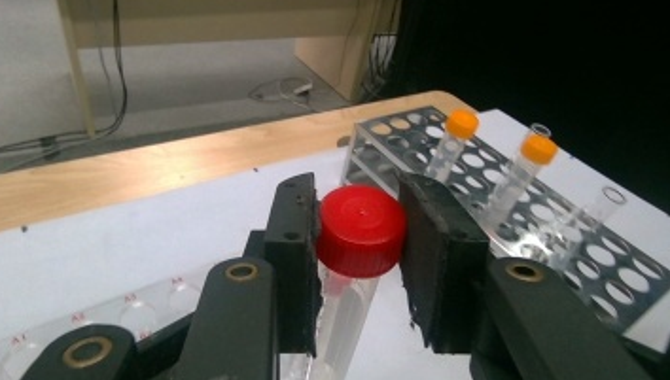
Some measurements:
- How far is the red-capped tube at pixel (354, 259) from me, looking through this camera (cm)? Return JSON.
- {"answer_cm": 9.6}
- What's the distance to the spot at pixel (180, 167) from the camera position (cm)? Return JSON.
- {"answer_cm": 42.3}
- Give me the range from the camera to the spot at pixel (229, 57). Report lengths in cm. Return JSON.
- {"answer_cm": 223.7}
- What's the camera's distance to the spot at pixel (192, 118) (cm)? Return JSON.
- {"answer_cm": 171.1}
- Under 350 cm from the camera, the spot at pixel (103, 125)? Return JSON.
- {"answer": true}
